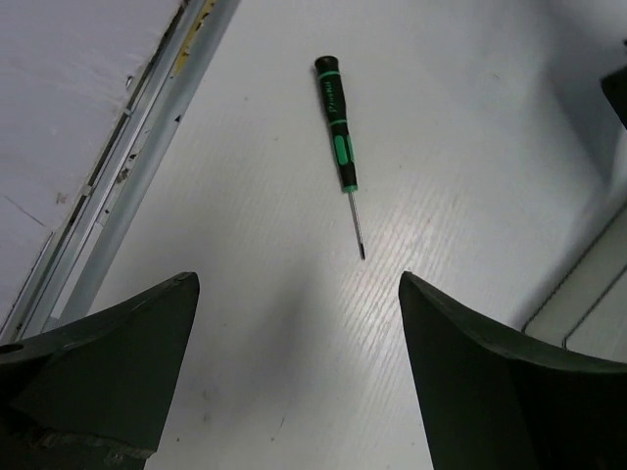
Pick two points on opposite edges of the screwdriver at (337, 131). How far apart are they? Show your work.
True size ≈ 12.8 cm
Edge pixels: (325, 56), (355, 232)
Size in the image = √((355 − 325)² + (232 − 56)²) = 179 px
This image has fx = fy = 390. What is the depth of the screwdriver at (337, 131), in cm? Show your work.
Depth = focal length × true size / size in the image = 390 × 12.8 / 179 = 27.9 cm
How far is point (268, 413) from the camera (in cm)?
26.7
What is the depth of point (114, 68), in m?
0.275
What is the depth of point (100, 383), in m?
0.083
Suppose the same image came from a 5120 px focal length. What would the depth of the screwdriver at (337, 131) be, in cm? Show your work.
Depth = focal length × true size / size in the image = 5120 × 12.8 / 179 = 366.1 cm
